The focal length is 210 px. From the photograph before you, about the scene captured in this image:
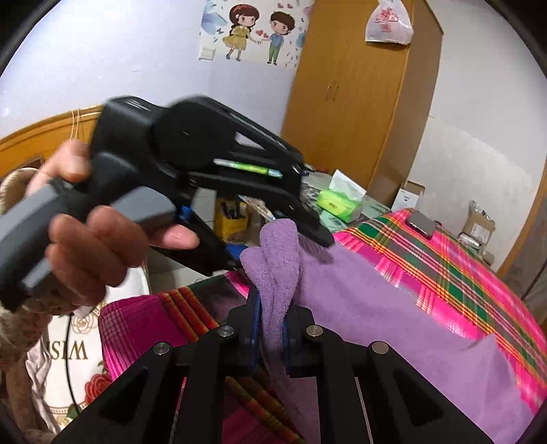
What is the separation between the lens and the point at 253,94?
117.1 cm

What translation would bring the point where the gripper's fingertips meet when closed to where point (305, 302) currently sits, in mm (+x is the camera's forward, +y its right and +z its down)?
(22, 23, 15)

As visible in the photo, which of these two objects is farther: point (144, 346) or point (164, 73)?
point (164, 73)

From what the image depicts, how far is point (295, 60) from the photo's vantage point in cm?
112.5

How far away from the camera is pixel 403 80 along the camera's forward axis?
2.159ft

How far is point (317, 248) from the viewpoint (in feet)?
0.62

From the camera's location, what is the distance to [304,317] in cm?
9.1

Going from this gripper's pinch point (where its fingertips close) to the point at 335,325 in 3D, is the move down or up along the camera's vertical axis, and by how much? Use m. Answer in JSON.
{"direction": "down", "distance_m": 0.034}

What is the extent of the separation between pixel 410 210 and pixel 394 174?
73.2 cm

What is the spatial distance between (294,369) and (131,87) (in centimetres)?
133.0

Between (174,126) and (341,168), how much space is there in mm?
1138

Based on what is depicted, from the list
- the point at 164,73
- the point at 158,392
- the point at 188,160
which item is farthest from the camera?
the point at 164,73

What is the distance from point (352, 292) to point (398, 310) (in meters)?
0.06

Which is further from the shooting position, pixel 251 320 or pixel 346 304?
pixel 346 304

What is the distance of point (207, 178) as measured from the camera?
4.42 inches

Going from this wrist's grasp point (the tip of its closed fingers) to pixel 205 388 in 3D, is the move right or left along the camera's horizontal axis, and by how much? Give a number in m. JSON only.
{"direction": "left", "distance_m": 0.021}

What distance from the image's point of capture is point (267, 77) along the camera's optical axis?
113.1cm

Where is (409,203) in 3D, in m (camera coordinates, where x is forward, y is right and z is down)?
(1.166, 0.900, -0.200)

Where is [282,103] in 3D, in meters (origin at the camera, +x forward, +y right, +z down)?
(1.320, 0.075, -0.949)

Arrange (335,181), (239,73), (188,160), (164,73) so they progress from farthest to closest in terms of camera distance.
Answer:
(239,73)
(164,73)
(335,181)
(188,160)

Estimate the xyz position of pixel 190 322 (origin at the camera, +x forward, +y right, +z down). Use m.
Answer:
(0.149, -0.066, 0.071)

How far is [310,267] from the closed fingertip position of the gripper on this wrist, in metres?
0.06

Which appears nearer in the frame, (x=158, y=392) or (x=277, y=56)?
(x=158, y=392)

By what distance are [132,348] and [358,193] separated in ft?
2.08

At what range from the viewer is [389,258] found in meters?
0.28

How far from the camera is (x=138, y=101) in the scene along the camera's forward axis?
0.258 ft
